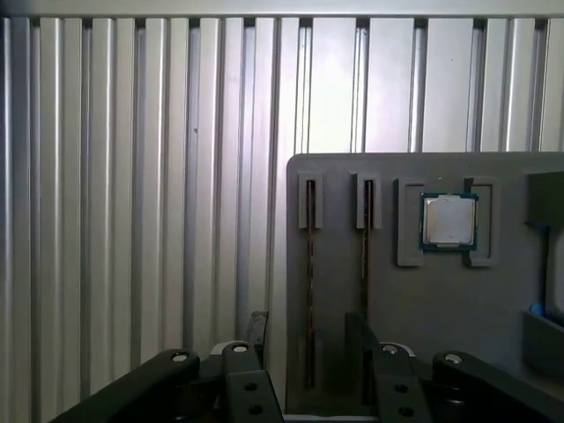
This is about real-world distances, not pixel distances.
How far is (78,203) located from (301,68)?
0.624 ft

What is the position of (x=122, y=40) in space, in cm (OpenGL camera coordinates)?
(-11.6, 12.7, -25.0)

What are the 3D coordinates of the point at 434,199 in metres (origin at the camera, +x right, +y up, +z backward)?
(0.097, 0.010, -0.222)

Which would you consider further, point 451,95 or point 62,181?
point 62,181

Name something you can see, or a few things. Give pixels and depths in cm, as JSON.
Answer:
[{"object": "ram", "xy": [309, 263], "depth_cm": 23.8}, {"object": "small square silver chip", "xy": [448, 221], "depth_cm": 22.2}]

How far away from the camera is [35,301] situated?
0.870ft

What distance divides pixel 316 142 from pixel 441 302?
139 mm

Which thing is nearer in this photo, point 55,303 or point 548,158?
point 548,158

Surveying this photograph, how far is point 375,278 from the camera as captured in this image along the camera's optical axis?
23.8cm

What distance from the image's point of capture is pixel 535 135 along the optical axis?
23.4 cm

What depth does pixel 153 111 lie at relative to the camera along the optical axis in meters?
0.251

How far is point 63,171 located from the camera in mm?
257

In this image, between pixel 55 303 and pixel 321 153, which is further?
pixel 55 303

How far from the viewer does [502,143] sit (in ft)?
0.773

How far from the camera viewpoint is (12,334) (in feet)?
0.874

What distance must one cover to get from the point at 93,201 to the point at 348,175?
18.6 cm

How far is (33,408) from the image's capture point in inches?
10.53

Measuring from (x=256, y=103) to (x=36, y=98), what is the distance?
16.5 cm
